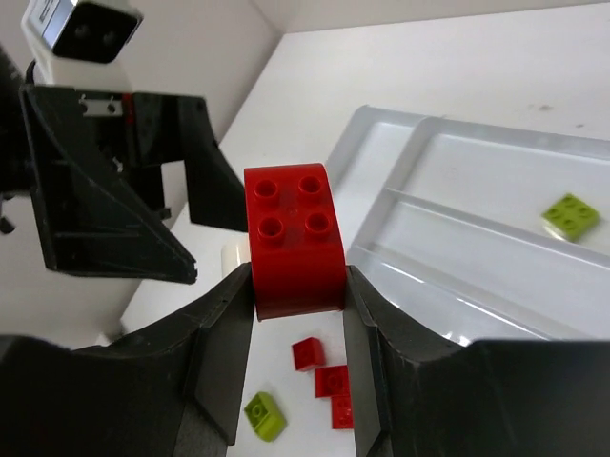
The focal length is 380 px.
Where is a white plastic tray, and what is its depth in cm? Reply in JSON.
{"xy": [452, 242], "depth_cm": 41.2}
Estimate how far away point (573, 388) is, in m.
0.031
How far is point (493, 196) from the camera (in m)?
0.404
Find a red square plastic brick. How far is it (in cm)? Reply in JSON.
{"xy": [299, 276], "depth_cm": 12.7}
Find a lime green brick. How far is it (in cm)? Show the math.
Position in the image: (268, 421)
Edges: (253, 397), (276, 436)
Apparent size = √((276 − 253)² + (436 − 397)²) = 45 px
Actual size ≈ 5.1 cm
Distance from the camera = focal length × actual size ÷ apparent size = 380 × 5.1 ÷ 45 = 43.1 cm
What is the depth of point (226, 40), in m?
0.759
